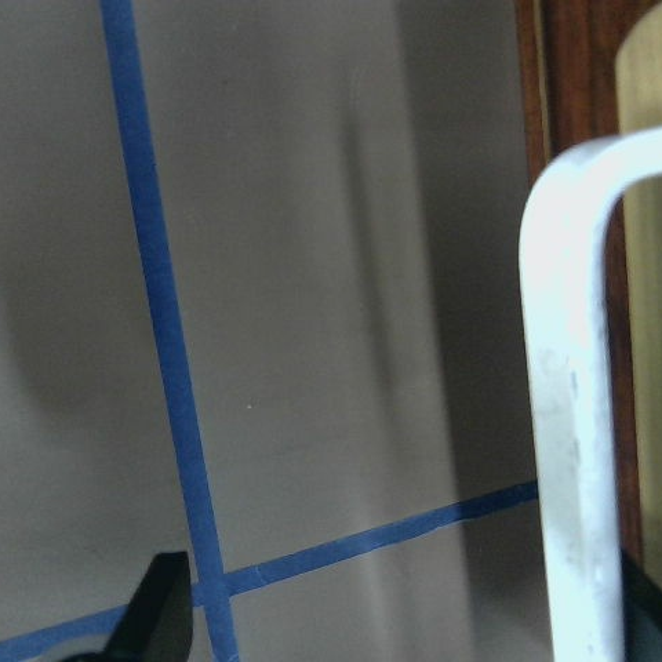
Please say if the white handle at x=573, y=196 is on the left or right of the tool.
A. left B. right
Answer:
B
